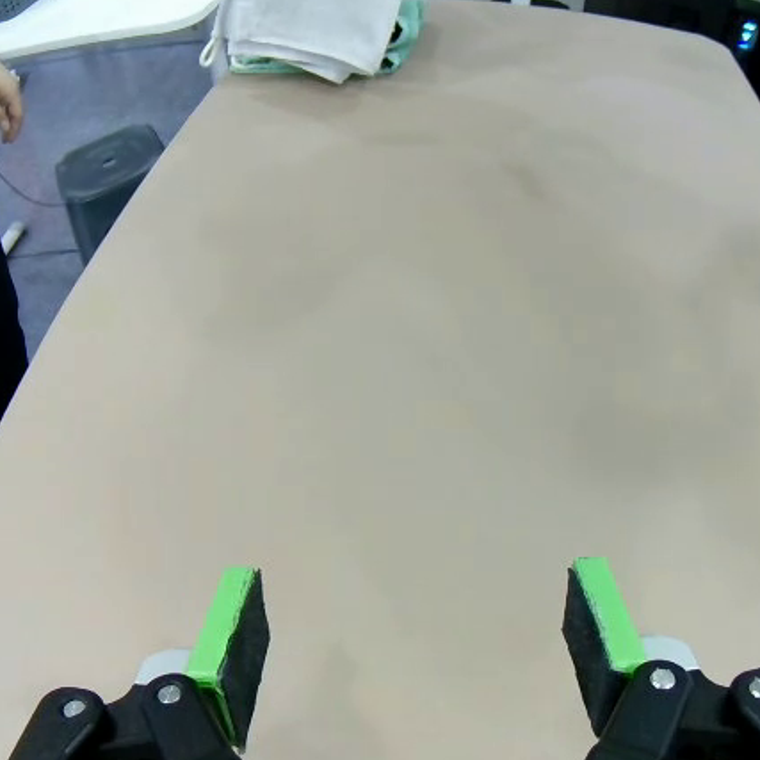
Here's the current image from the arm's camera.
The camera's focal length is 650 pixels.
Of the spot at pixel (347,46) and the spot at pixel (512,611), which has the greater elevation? the spot at pixel (347,46)
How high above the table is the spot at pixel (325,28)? about 5.9 cm
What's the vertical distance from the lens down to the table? about 30.7 cm
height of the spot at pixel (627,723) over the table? about 21.2 cm
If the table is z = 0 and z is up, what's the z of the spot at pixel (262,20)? about 6.9 cm
